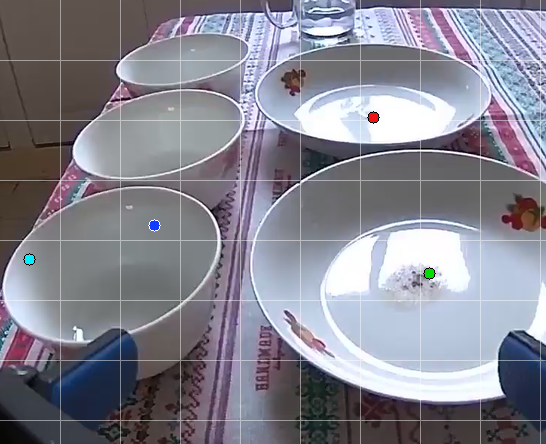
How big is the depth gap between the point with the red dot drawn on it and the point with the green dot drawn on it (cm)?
Close to 13.8 centimeters.
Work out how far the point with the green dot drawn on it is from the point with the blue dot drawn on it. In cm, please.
That's roughly 15.0 centimeters.
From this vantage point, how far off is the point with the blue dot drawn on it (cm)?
Around 29.0 centimeters.
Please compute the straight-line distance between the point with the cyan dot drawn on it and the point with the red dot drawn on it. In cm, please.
Estimated: 28.3 centimeters.
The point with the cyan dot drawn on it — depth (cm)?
About 26.6 centimeters.
